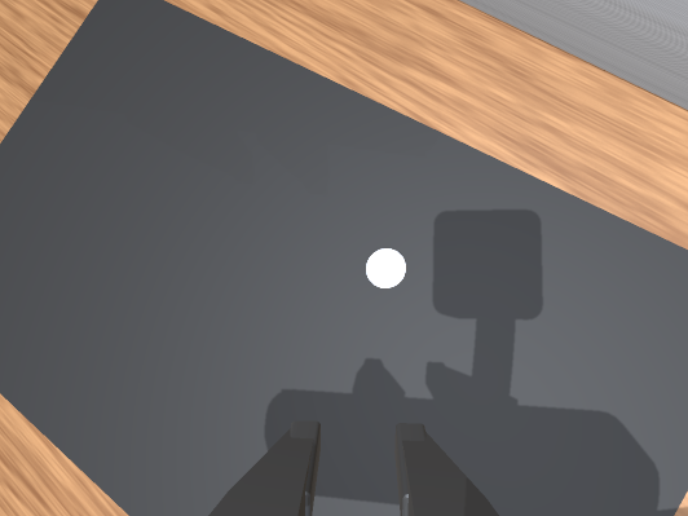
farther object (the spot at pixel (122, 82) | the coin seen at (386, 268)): The spot at pixel (122, 82)
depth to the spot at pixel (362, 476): 259 mm
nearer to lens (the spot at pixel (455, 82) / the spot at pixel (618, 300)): The spot at pixel (618, 300)
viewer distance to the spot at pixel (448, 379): 258 mm
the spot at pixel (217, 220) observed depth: 309 mm
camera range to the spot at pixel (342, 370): 272 mm
